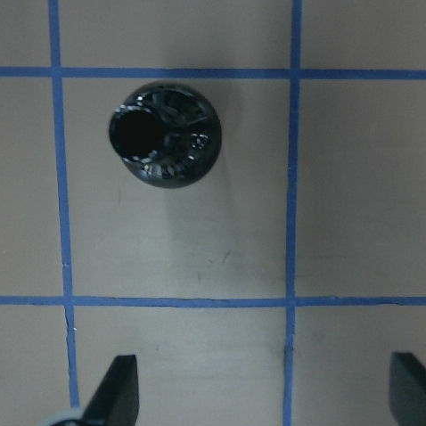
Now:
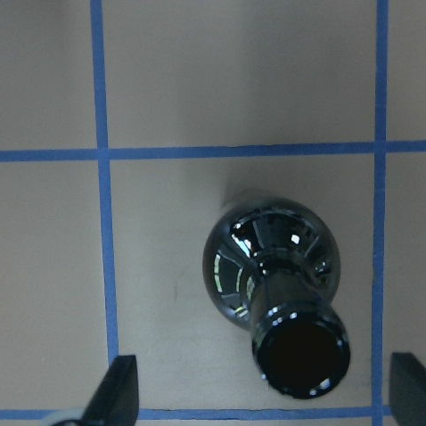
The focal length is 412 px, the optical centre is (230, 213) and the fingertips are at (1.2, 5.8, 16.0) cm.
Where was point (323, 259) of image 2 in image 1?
[205, 132]
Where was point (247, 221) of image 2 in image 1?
[148, 94]
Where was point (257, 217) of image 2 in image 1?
[158, 91]
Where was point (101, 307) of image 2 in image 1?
[55, 205]
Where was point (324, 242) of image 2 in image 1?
[211, 124]
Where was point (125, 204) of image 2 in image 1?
[75, 117]
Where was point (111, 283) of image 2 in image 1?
[64, 185]
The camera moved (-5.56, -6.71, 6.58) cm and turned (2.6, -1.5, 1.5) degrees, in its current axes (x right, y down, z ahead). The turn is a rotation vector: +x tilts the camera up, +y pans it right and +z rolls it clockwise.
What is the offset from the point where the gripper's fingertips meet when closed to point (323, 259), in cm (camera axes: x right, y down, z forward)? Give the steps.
Same point in image 1: (205, 132)
Lens distortion: small
With the camera's turn undone = (205, 132) rotated by (-2.6, 1.5, -1.5) degrees = (214, 152)
Shift in x = 214 − 323 = -109 px
Pixels from centre = 214 − 230 = -16 px
Depth = (focal length × move right − pixels from centre × move ahead) ÷ shift = (412 × (-5.56) − (-16) × 6.58) ÷ (-109) = (-2290.72 − (-105.28)) ÷ (-109) = -2185.44 ÷ (-109) = 20.0 cm
Right of the camera = (x − centre x) × depth ÷ focal length = (323 − 230) × 20.0 ÷ 412 = 4.5 cm
Down from the camera = (y − centre y) × depth ÷ focal length = (259 − 213) × 20.0 ÷ 412 = 2.2 cm
From the fingertips = (right, down, depth) − fingertips = (4.5, 2.2, 20.0) − (1.2, 5.8, 16.0) = (3.3, -3.6, 4.0) cm
Between the fingers? no
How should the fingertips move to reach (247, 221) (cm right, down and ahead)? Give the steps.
Same point in image 1: (148, 94)
Lens distortion: small
With the camera's turn undone = (148, 94) rotated by (-2.6, 1.5, -1.5) degrees = (157, 117)
Shift in y = 117 − 221 = -104 px
Pixels from centre = 117 − 213 = -96 px
Depth = (focal length × move down − pixels from centre × move ahead) ÷ shift = (412 × (-6.71) − (-96) × 6.58) ÷ (-104) = (-2764.52 − (-631.68)) ÷ (-104) = -2132.84 ÷ (-104) = 20.5 cm
Right of the camera = (x − centre x) × depth ÷ focal length = (247 − 230) × 20.5 ÷ 412 = 0.8 cm
Down from the camera = (y − centre y) × depth ÷ focal length = (221 − 213) × 20.5 ÷ 412 = 0.4 cm
From the fingertips = (right, down, depth) − fingertips = (0.8, 0.4, 20.5) − (1.2, 5.8, 16.0) = (-0.4, -5.4, 4.5) cm
Between the fingers? no
